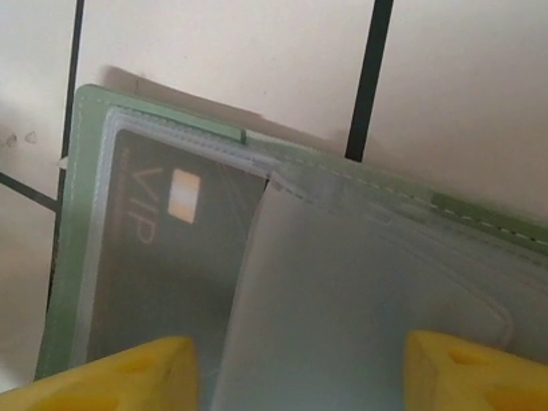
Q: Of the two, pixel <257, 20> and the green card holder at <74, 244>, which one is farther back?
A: green card holder at <74, 244>
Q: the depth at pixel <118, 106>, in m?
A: 0.137
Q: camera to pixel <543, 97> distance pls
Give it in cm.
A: 8.2
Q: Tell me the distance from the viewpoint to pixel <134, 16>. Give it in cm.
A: 14.0
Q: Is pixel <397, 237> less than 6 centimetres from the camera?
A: no
